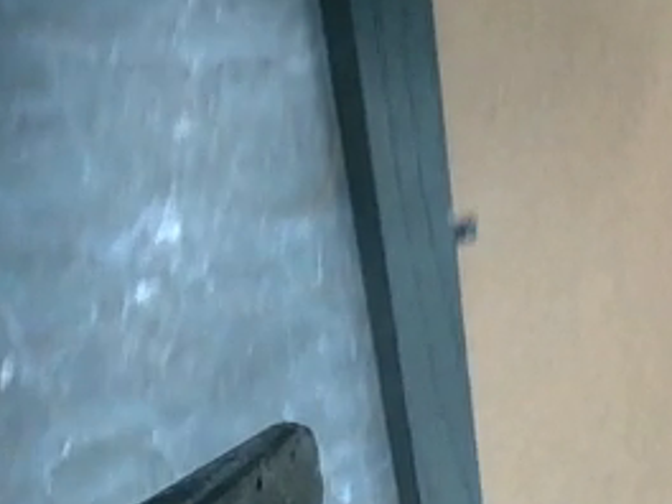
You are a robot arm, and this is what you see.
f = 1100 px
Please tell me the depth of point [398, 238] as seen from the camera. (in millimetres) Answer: 222 mm
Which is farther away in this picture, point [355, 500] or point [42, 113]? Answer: point [355, 500]
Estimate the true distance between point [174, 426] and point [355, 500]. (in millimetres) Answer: 51 mm
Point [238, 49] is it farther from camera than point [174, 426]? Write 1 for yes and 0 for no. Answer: 0
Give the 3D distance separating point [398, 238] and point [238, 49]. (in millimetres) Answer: 49 mm
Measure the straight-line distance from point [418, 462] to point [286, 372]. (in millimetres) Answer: 40 mm
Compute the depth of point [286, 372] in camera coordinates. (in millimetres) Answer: 233 mm
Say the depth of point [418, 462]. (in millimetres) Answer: 250 mm
